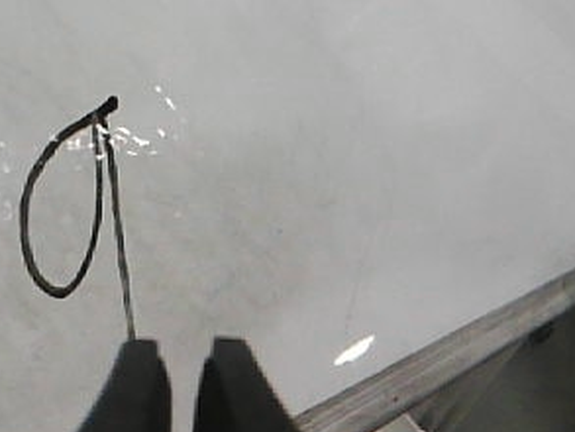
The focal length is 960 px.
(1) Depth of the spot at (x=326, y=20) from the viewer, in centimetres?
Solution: 38.7cm.
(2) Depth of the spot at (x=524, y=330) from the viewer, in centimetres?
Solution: 52.5cm.
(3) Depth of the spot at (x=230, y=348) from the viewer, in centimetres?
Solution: 10.9cm.
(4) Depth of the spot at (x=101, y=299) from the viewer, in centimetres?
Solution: 29.6cm.
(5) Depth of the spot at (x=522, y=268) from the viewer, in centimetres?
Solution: 53.5cm.
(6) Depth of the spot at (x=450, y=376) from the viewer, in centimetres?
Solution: 45.7cm.
